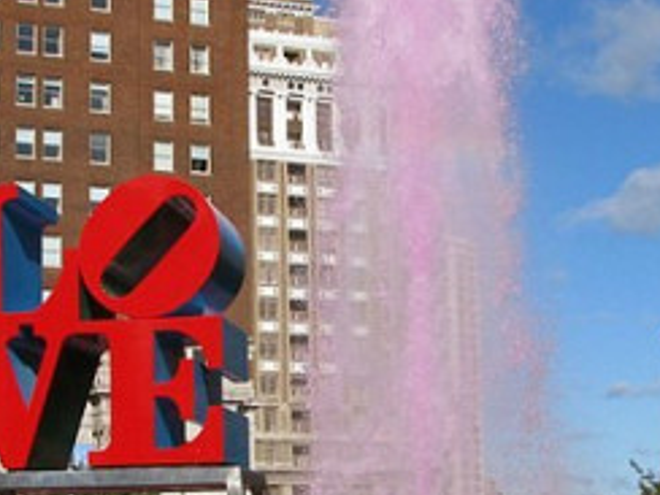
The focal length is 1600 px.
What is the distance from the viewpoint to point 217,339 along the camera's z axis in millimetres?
14632

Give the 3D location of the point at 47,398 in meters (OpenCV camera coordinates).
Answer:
(-2.59, 1.39, 14.61)

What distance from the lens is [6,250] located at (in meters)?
15.0

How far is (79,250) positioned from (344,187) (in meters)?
13.6

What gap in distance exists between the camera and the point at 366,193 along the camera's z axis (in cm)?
2714

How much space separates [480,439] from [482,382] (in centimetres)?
98

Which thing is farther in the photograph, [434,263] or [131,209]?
[434,263]

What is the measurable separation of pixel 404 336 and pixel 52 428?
11.8 meters

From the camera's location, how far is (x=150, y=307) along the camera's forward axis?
14.6 m

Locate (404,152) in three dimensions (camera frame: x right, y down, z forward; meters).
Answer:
(1.25, -1.59, 27.11)

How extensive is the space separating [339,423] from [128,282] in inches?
490

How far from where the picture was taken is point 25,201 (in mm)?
15289

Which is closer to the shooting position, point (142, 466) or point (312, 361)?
point (142, 466)

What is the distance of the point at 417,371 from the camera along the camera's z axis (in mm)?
26016

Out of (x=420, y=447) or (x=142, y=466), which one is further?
(x=420, y=447)

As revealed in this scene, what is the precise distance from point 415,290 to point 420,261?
1.92 feet

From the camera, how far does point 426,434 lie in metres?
25.8

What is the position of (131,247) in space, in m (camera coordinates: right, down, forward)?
(-1.82, 0.00, 14.66)

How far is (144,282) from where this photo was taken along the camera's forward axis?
14.6 meters

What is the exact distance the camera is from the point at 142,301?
14.6m

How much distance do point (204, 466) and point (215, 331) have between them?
1.24 m
